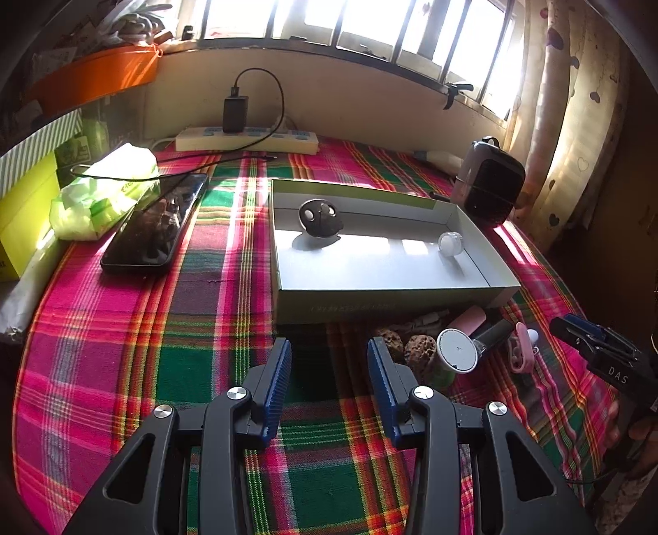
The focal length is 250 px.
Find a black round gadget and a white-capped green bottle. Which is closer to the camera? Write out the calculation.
Black round gadget: pixel (320, 218), depth ≈ 23.4 cm
White-capped green bottle: pixel (457, 351), depth ≈ 14.5 cm
Depths: 14.5 < 23.4
Answer: white-capped green bottle
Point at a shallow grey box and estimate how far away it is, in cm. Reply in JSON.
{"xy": [387, 307], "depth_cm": 17.3}
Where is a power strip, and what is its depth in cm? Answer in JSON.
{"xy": [247, 140], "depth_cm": 36.5}
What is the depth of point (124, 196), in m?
0.20
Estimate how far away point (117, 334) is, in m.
0.13
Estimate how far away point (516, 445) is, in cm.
4.7
